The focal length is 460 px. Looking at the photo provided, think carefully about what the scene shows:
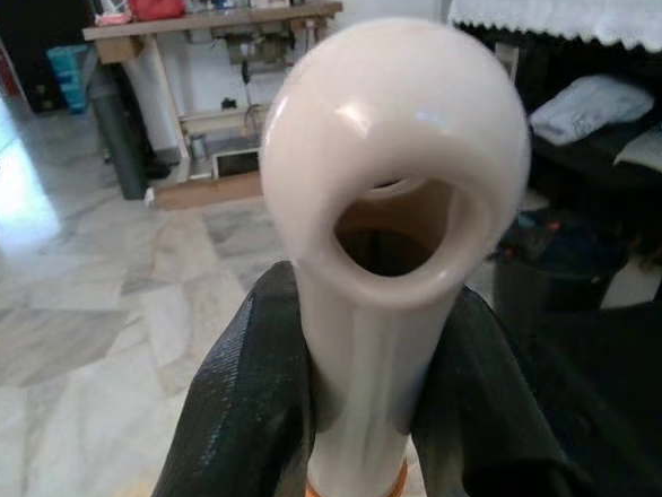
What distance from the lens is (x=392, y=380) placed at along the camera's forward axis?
0.068 m

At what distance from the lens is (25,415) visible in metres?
1.001

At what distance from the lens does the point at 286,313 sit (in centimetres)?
7.2

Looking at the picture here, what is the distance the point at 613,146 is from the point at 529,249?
0.263 metres

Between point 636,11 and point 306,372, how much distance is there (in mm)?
1149

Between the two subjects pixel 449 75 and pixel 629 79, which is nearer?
pixel 449 75

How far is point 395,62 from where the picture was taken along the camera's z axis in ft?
0.229

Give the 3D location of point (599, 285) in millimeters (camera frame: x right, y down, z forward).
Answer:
(527, 72, 913)

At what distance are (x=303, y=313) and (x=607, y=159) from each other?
105.4 cm

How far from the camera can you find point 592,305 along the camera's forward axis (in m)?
0.943

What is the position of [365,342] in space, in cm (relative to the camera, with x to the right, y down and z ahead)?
(0.5, 1.3, 6.2)

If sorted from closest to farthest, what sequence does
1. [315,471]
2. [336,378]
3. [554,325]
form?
1. [336,378]
2. [315,471]
3. [554,325]

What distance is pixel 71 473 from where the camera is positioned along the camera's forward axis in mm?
886

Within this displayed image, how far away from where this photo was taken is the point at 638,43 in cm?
92.0

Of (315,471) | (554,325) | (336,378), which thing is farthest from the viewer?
(554,325)

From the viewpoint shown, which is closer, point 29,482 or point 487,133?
point 487,133

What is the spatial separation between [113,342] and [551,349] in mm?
1011

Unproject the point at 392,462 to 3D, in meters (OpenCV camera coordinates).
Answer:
(0.012, 0.043, 0.093)

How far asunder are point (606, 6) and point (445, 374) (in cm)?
118.4

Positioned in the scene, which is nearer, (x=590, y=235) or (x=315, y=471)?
(x=315, y=471)

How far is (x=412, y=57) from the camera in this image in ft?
0.231

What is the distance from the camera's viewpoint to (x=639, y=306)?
0.858 metres
